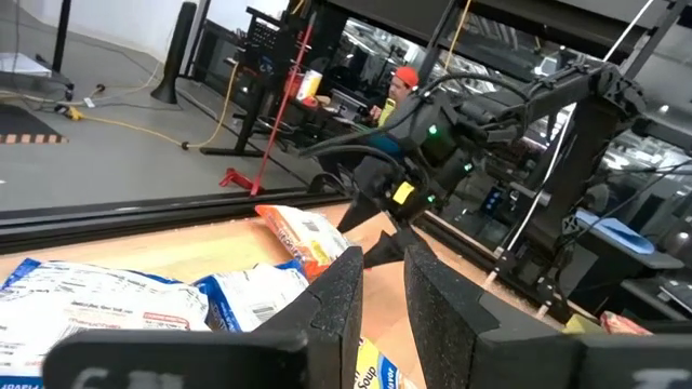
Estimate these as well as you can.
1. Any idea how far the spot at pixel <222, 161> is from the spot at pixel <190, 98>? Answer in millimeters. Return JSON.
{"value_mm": 1265}
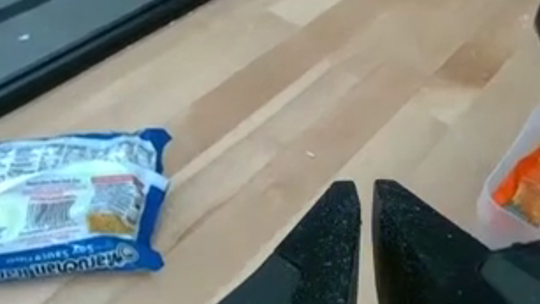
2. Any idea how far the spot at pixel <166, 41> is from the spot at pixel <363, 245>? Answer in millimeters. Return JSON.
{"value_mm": 482}
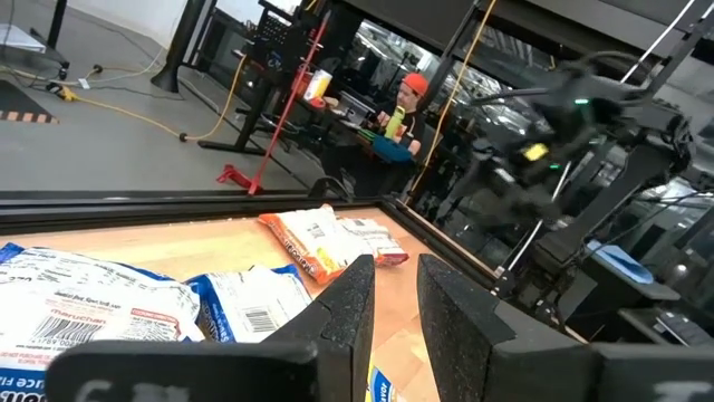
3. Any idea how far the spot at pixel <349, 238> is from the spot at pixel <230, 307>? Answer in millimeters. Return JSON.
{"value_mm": 241}
